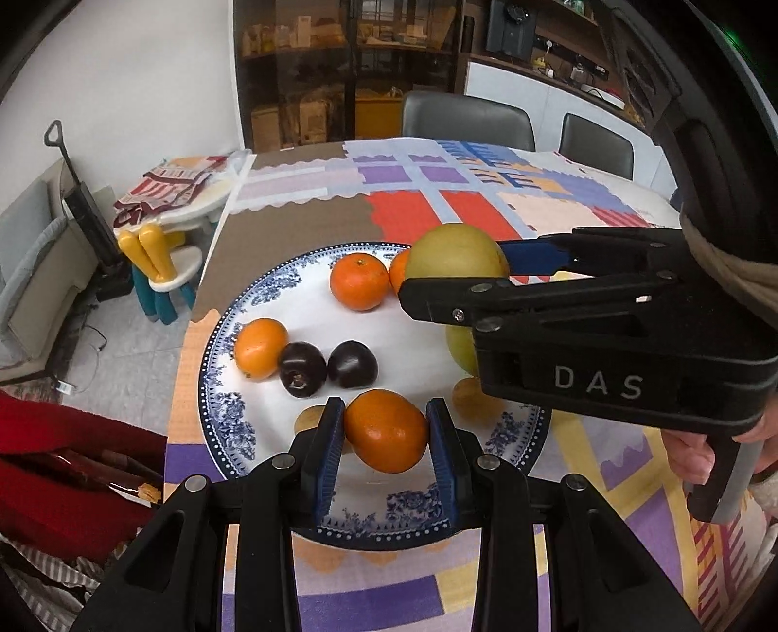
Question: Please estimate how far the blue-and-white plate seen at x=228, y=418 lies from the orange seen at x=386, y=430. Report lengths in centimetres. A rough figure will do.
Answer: ~10 cm

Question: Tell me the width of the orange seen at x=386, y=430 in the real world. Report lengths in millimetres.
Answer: ~35 mm

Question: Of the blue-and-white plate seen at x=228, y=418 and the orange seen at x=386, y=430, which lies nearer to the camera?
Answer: the orange

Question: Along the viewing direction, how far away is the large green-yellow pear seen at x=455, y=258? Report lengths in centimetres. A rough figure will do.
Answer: ~12 cm

